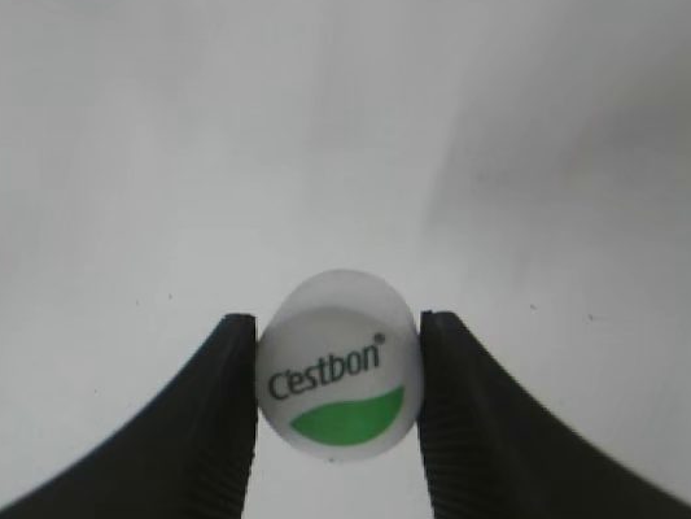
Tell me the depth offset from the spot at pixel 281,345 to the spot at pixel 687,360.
Approximately 4.8 centimetres.

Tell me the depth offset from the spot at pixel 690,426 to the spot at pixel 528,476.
Approximately -9.2 centimetres.

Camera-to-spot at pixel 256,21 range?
Approximately 13.7 centimetres.

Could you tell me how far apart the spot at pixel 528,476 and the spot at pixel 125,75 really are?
Approximately 12.1 centimetres.

